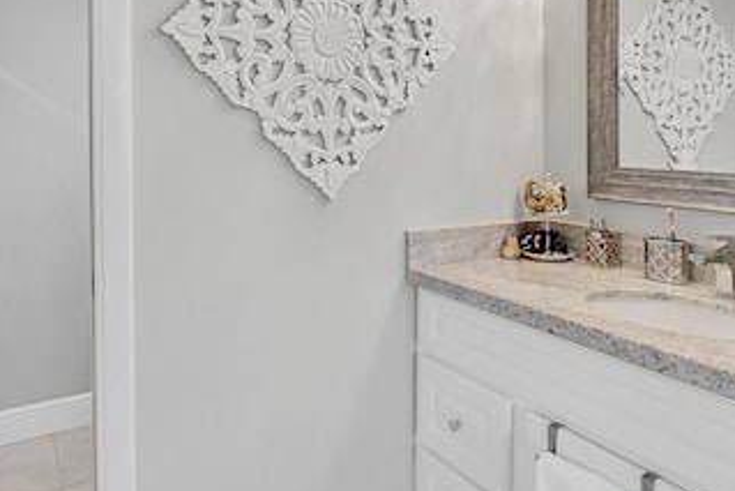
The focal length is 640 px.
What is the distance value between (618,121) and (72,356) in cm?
247

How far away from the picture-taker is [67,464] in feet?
8.87

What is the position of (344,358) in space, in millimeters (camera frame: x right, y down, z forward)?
(-68, 303, 1838)

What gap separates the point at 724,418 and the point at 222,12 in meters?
1.33

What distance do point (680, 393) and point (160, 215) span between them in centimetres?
115

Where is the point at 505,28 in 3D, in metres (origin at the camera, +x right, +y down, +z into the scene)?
(0.44, -0.70, 2.00)

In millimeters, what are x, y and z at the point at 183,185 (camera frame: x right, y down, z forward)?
(-451, -152, 1534)

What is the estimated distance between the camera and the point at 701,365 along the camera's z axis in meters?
1.15

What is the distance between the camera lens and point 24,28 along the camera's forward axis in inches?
100

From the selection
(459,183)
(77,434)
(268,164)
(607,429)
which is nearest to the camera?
(607,429)

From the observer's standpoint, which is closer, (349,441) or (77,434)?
(349,441)

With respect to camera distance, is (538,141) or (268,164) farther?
(538,141)

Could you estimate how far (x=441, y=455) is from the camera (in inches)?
74.3

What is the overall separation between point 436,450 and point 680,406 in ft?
2.71

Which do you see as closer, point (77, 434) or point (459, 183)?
point (459, 183)

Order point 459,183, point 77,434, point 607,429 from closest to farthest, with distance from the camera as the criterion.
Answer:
point 607,429
point 459,183
point 77,434

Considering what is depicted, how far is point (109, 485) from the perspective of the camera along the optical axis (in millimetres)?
1542

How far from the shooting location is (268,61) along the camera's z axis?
1.57 m

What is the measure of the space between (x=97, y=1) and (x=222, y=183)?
0.51 meters

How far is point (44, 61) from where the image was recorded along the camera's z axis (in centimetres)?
262

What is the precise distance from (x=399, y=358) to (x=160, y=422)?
27.5 inches

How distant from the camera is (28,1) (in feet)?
8.32

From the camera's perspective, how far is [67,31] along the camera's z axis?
2643 mm
